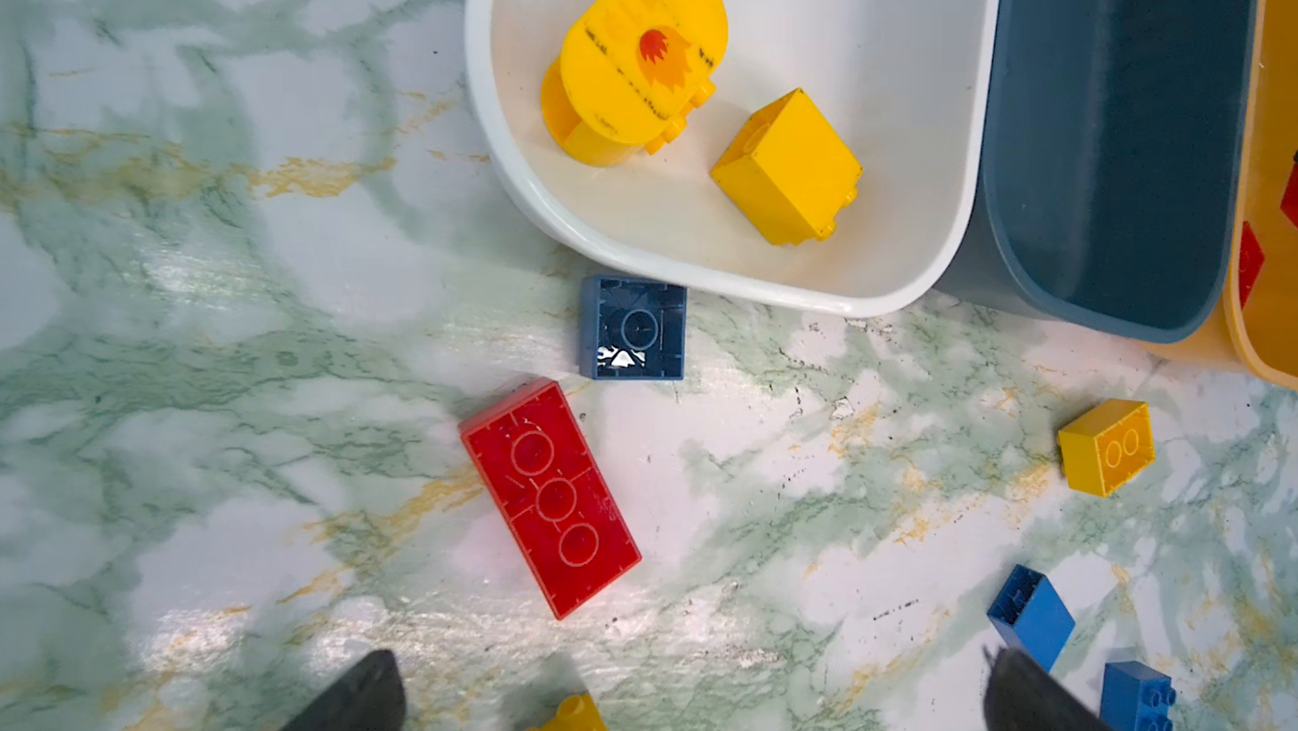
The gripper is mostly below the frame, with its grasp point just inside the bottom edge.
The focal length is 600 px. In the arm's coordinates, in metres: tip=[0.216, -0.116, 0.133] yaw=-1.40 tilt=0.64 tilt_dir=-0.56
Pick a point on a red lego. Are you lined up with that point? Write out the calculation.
Red lego: pixel (526, 444)
Spot straight below the gripper: (534, 512)
Gap right in the image ≈ -0.002 m
Gap up in the image ≈ 0.020 m
Image right, in the arm's axes = (cos(yaw), sin(yaw)) = (cos(-1.40), sin(-1.40)) = (0.170, -0.985)
Image up, in the arm's axes = (-sin(yaw), cos(yaw)) = (0.985, 0.170)
Move = gap right * image right + gap up * image up = -0.002 * (0.170, -0.985) + 0.020 * (0.985, 0.170) = (0.019, 0.005) m
Target = tip + move = (0.216, -0.116) + (0.019, 0.005) = (0.235, -0.111) m
Length of the move = sqrt(0.019^2 + 0.005^2) = 0.01965 m
Lined up (within 0.02 m)? 0.01965 < 0.02, so yes
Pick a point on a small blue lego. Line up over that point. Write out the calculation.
Small blue lego: pixel (1030, 618)
Spot straight below the gripper: (534, 512)
Gap right in the image ≈ 0.243 m
Gap up in the image ≈ -0.079 m
Image right, in the arm's axes = (cos(yaw), sin(yaw)) = (cos(-1.40), sin(-1.40)) = (0.170, -0.985)
Image up, in the arm's axes = (-sin(yaw), cos(yaw)) = (0.985, 0.170)
Move = gap right * image right + gap up * image up = 0.243 * (0.170, -0.985) + (-0.079) * (0.985, 0.170) = (-0.037, -0.253) m
Target = tip + move = (0.216, -0.116) + (-0.037, -0.253) = (0.179, -0.369) m
Length of the move = sqrt((-0.037)^2 + (-0.253)^2) = 0.256 m
Already lined up (within 0.02 m)? 0.256 >= 0.02, so no
